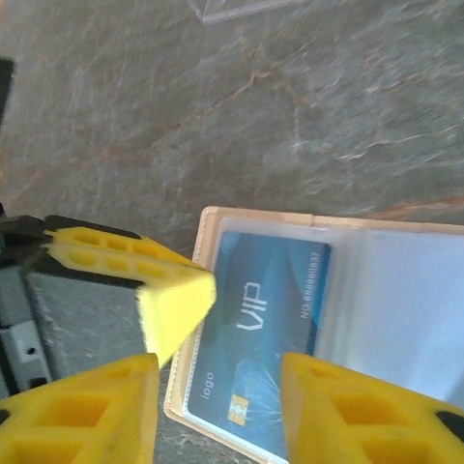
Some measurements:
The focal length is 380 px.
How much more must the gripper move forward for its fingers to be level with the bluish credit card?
2.4 inches more.
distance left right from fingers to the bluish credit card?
It comes to 0.7 inches right.
